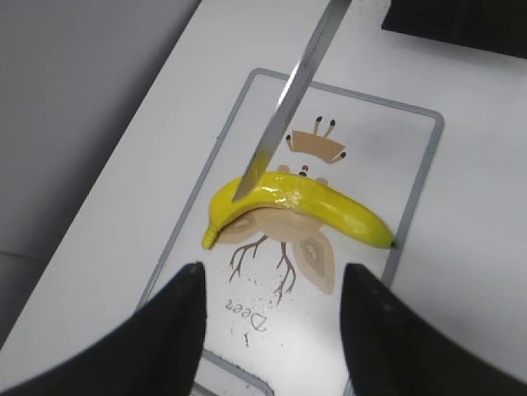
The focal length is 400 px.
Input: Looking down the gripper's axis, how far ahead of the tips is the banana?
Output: 252 millimetres
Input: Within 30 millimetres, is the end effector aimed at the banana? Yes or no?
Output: no
